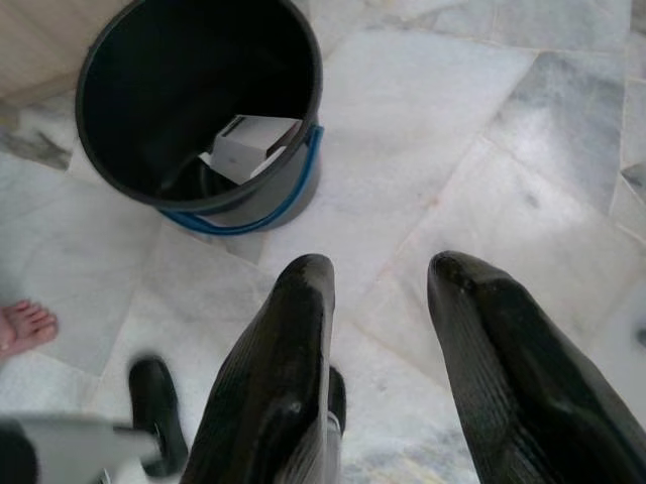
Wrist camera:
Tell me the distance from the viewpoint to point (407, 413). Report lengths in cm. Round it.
approx. 63 cm
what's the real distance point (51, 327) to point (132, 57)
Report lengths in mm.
approx. 494 mm
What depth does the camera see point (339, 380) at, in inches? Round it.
approx. 25 in
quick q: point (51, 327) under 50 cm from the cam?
nope
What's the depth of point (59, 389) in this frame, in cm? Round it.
approx. 71 cm
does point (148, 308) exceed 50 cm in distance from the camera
yep
